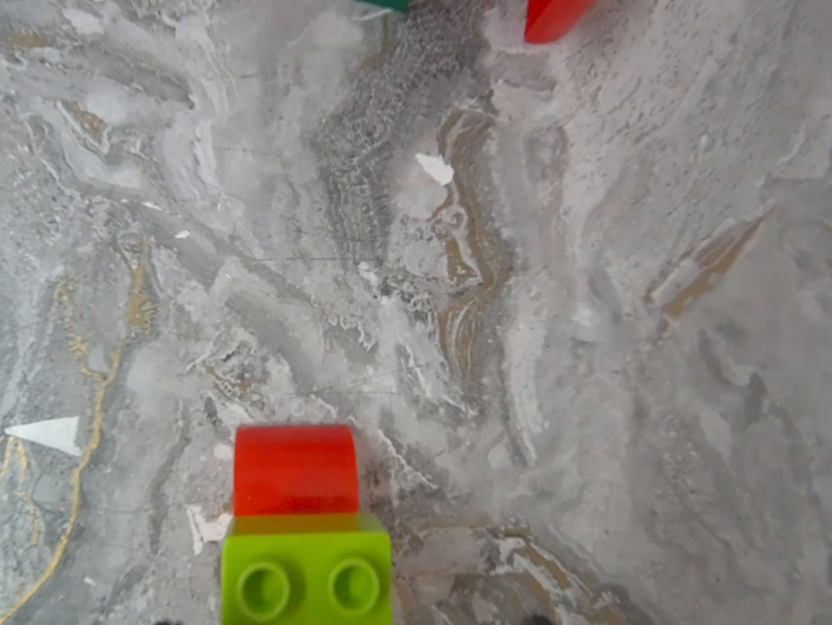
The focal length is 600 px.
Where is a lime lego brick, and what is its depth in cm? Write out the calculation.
Location: (303, 565)
Opposite edges: (222, 621), (391, 621)
Size in pixels = 391 - 222 = 169 px
Physical size: about 3.0 cm
Distance from the camera = focal length * physical size / size in pixels = 600 * 3.0 / 169 = 10.7 cm
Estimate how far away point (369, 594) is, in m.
0.107
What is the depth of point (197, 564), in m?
0.162
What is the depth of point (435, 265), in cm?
18.1
